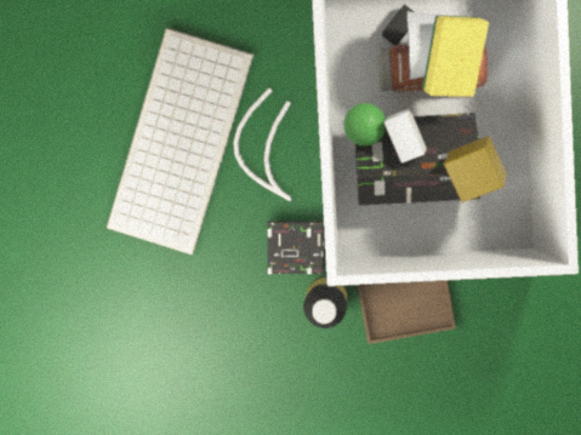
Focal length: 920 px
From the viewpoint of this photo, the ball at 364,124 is 1.19 meters away.
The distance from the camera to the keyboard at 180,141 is 1.32 meters.
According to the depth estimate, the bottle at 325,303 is 1.20 meters from the camera.
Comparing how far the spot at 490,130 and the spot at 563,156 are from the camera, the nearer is the spot at 563,156.
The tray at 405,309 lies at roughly 1.32 meters from the camera.
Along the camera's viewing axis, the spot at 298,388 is 1.34 meters out.
